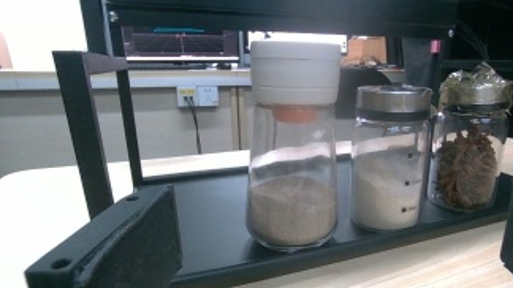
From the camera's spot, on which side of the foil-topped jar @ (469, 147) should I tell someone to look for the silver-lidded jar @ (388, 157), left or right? left
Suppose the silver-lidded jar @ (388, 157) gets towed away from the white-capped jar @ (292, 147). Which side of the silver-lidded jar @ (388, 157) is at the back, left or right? left
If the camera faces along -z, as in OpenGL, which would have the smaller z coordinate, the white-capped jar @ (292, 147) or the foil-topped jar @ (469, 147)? the foil-topped jar
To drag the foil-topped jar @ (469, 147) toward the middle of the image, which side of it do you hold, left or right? left
